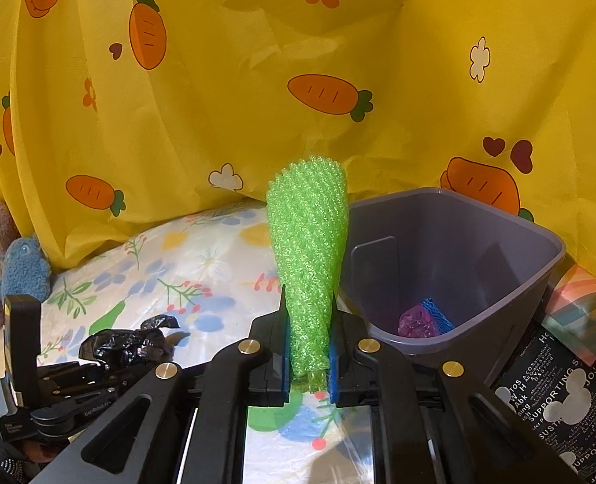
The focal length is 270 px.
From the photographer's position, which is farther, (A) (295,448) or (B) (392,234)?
(B) (392,234)

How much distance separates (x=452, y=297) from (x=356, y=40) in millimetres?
484

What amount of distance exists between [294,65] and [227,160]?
222mm

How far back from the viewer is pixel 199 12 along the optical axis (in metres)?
0.362

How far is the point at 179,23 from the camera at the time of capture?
13.60 inches

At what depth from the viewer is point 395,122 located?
0.491 m

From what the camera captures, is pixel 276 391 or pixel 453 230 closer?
pixel 276 391

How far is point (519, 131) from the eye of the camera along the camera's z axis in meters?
0.259

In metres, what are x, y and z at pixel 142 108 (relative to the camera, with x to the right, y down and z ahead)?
(-0.263, -0.219, 0.359)

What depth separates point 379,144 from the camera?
20.58 inches

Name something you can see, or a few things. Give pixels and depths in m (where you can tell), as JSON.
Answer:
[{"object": "green foam net", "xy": [308, 249]}, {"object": "yellow carrot-print curtain", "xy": [264, 51], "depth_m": 0.424}, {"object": "grey bin", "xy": [528, 249], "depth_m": 0.216}]

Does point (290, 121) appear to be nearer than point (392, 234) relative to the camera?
No

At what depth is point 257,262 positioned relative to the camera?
1.240 feet

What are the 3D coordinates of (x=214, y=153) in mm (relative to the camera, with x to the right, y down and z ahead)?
(-148, -153, 443)

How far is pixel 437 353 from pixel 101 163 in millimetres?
660

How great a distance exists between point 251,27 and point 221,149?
0.258 meters

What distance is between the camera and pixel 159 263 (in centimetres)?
44.2

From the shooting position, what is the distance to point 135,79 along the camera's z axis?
1.074ft
